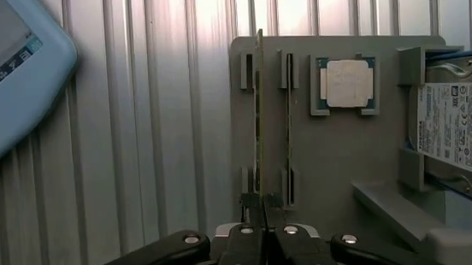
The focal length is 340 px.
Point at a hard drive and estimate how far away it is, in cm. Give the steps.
Location: (448, 125)
Endpoints: (462, 52), (462, 192)
Apparent span = 192 - 52 = 140 px
Actual span ~ 10.4 cm
Depth = focal length * actual span / apparent span = 340 * 10.4 / 140 = 25.3 cm
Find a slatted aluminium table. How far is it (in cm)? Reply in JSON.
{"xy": [167, 103], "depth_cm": 32.9}
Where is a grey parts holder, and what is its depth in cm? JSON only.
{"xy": [328, 156], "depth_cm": 32.4}
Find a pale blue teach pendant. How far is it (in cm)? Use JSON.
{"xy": [8, 60], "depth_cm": 29.4}
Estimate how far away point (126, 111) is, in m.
0.329
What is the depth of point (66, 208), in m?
0.330
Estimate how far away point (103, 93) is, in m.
0.327
